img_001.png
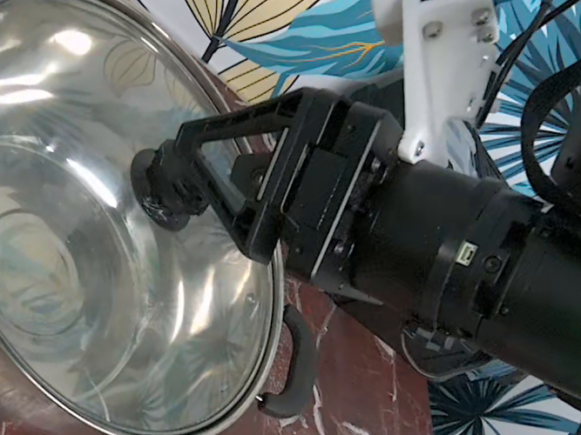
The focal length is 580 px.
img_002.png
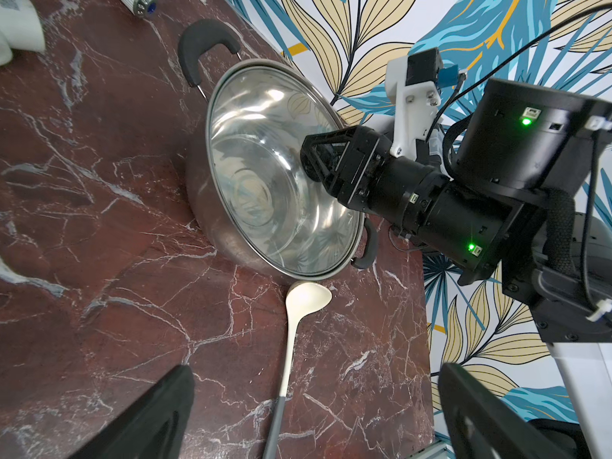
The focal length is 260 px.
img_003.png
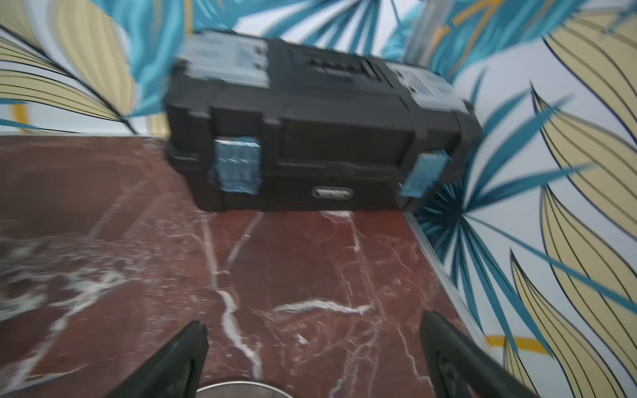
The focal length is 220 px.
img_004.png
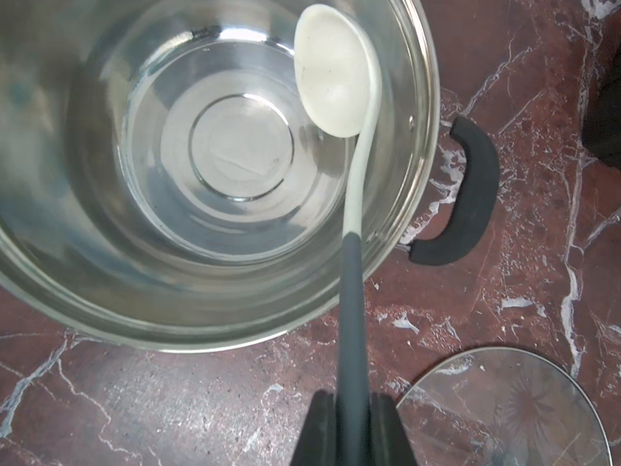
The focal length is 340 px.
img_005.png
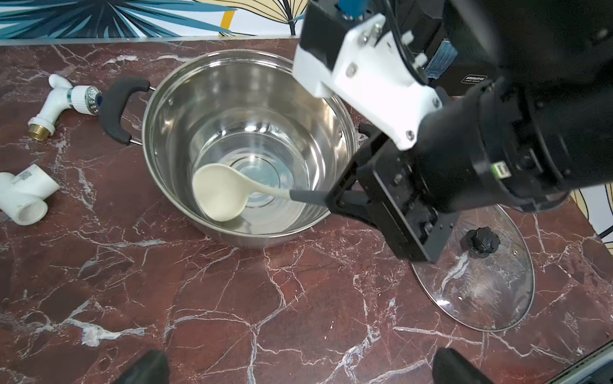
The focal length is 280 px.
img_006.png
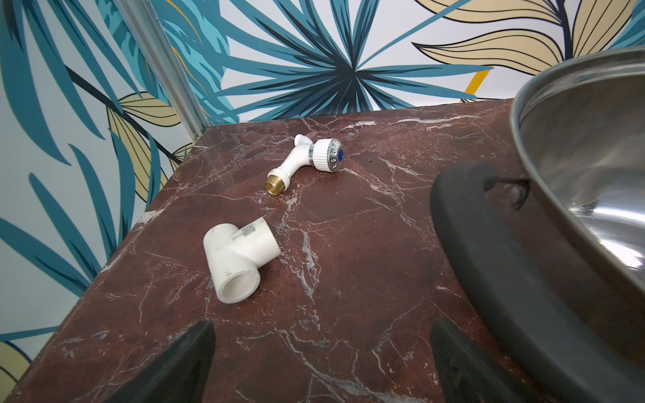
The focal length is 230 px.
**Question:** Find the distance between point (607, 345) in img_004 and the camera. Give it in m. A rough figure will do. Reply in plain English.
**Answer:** I'd say 0.30 m.

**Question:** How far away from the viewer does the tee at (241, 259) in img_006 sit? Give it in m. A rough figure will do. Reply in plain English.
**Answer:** Looks like 0.19 m.

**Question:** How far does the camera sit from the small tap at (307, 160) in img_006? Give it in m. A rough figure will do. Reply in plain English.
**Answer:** Maybe 0.29 m.

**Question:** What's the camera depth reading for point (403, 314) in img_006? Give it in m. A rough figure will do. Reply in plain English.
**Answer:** 0.17 m or so.

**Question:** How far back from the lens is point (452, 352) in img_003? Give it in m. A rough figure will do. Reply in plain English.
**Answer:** 0.08 m.

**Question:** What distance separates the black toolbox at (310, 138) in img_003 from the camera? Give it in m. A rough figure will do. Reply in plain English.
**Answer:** It's roughly 0.26 m from the lens.

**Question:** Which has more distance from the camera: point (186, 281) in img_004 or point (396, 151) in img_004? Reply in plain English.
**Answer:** Point (186, 281) in img_004 is deeper.

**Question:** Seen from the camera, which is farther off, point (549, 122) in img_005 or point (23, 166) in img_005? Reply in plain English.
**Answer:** The farther one is point (23, 166) in img_005.

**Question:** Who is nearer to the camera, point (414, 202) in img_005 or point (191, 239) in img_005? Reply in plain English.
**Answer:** The nearer one is point (414, 202) in img_005.

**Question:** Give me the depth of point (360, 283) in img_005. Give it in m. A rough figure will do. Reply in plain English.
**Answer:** 0.42 m from the camera.

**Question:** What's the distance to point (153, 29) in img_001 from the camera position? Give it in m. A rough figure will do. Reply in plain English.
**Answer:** Roughly 0.40 m from the viewpoint.

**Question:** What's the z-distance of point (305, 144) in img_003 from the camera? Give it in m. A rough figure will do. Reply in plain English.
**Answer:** I'd say 0.26 m.

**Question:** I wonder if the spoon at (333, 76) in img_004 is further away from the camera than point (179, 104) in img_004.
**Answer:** nope

